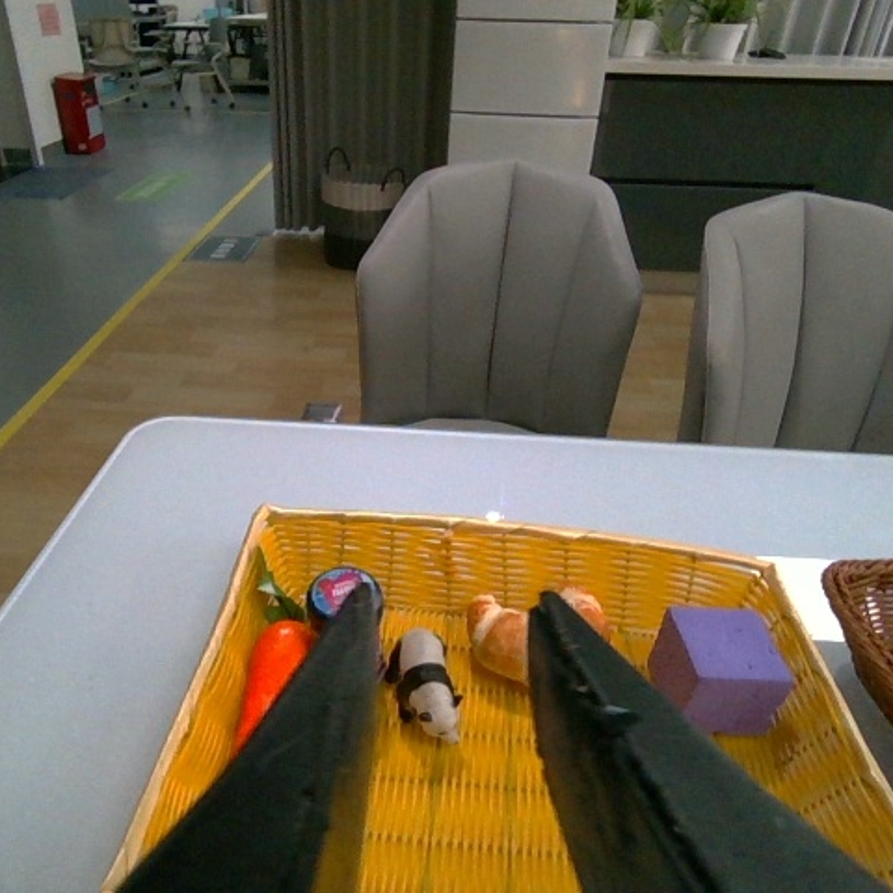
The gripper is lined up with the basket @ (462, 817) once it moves 3.8 centimeters to the right and 31.8 centimeters down.
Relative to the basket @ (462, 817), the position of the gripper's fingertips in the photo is higher.
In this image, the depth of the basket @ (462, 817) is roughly 42.0 centimeters.
